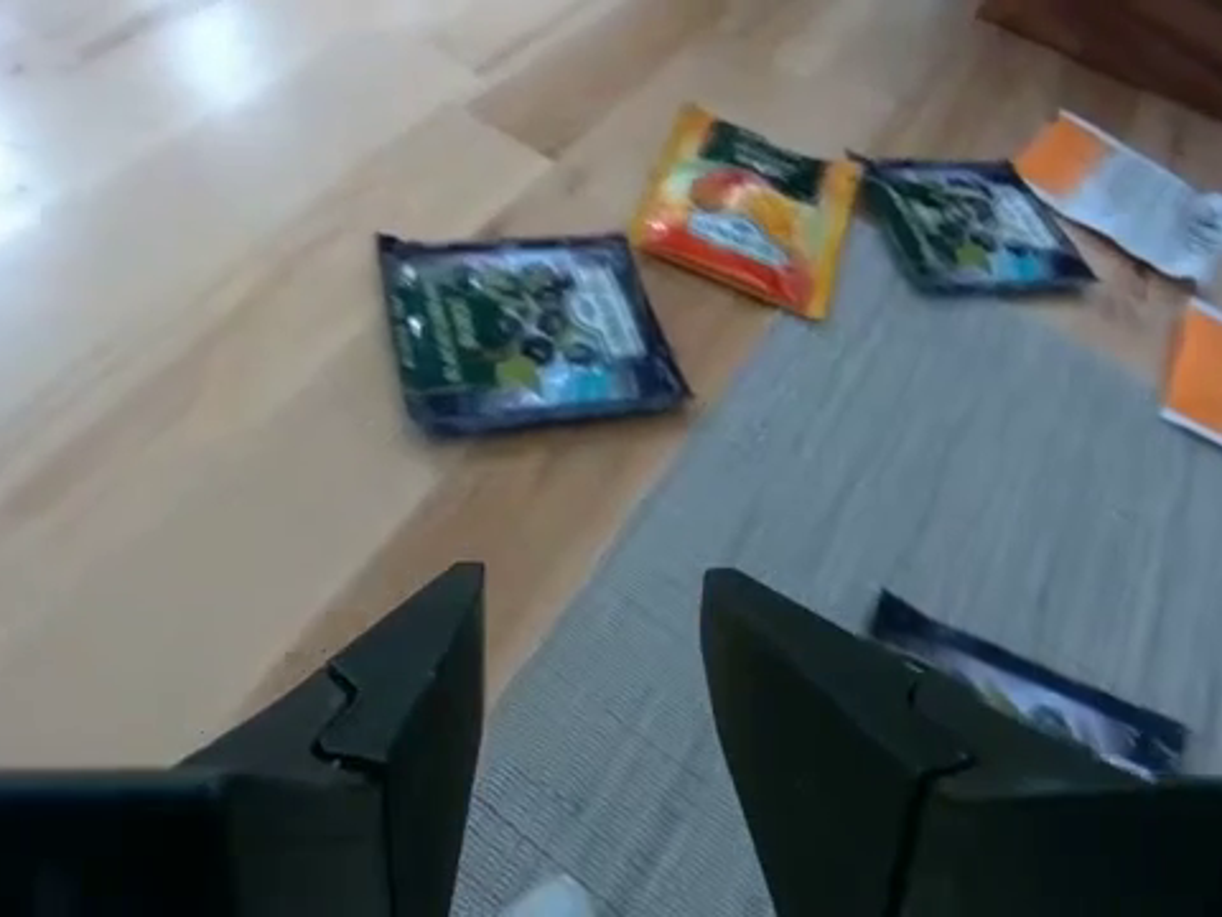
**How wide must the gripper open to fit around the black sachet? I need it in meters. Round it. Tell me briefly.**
I'd estimate 0.07 m.

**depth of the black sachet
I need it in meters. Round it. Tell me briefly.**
Approximately 0.22 m.

